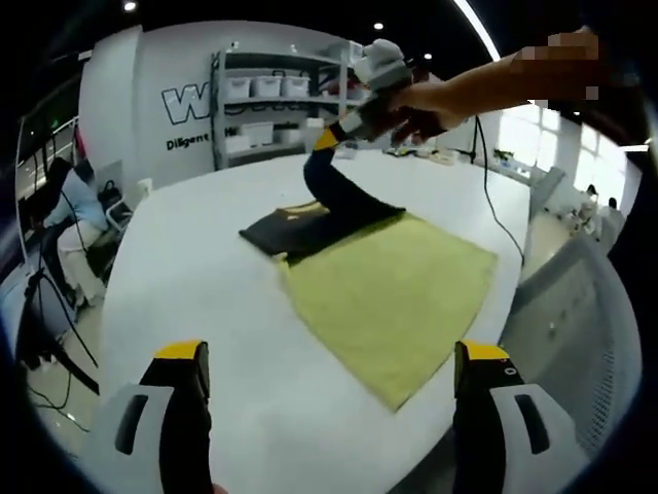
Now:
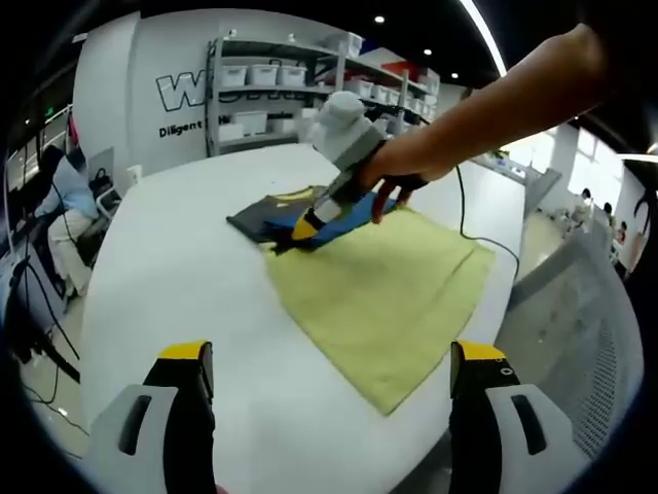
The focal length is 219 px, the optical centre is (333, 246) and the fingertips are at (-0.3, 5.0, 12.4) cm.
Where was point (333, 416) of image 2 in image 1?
[343, 413]
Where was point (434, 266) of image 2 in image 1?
[440, 268]
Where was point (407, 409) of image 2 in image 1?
[414, 405]
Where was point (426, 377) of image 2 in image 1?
[432, 374]
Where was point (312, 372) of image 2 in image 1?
[322, 373]
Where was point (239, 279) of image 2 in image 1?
[251, 288]
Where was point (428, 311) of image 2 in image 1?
[434, 312]
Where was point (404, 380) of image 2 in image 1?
[411, 378]
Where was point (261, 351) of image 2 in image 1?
[274, 355]
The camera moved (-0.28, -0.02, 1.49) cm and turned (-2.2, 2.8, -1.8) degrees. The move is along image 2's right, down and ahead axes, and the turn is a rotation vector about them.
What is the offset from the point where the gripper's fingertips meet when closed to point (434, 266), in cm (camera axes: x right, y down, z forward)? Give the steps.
Match in image 1: (440, 268)
Lens distortion: small
Without the rotation = (440, 268) rotated by (2.2, -2.8, 1.8) degrees = (426, 262)
Disparity in x = 426 - 434 = -8 px, too small to triangulate
Estimated depth: about 30.8 cm
Right of the camera: about 15.4 cm
Down from the camera: about 3.0 cm
Offset = (right, down, depth) - fingertips = (15.4, 3.0, 30.8) - (-0.3, 5.0, 12.4) = (15.7, -2.0, 18.4) cm
Between the fingers? no
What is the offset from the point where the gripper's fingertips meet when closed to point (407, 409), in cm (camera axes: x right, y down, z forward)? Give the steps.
Match in image 1: (414, 405)
Lens distortion: significant, but it mostly cancels in the depth
Without the rotation = (414, 405) rotated by (2.2, -2.8, 1.8) degrees = (395, 392)
Disparity in y = 392 - 409 = -17 px
Pixels from centre = 392 - 246 = 146 px
Depth = (focal length * move down - pixels from centre * move ahead) / disparity = (219 * (-0.02) - 146 * 1.49) / (-17) = (-4.38 - 217.54) / (-17) = -221.92 / (-17) = 13.1 cm
Right of the camera: about 5.9 cm
Down from the camera: about 12.9 cm
Offset = (right, down, depth) - fingertips = (5.9, 12.9, 13.1) - (-0.3, 5.0, 12.4) = (6.2, 7.9, 0.7) cm
Between the fingers? no
